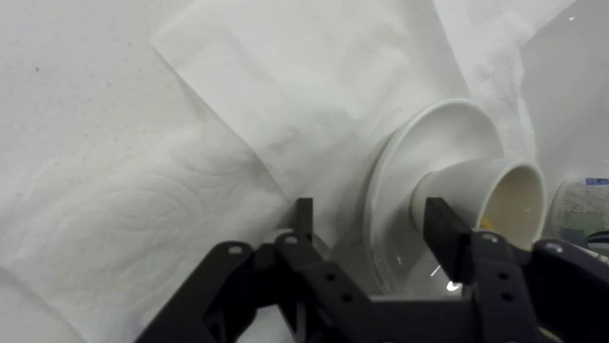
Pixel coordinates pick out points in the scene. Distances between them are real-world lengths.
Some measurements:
Q: I'm wondering how far the spot at (184,33) is from the spot at (277,31).
A: Estimated: 3.6 centimetres.
Q: Give the pixel coordinates of a plate.
A: (394,189)
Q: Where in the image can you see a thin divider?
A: I can't tell, because I don't see any thin divider.
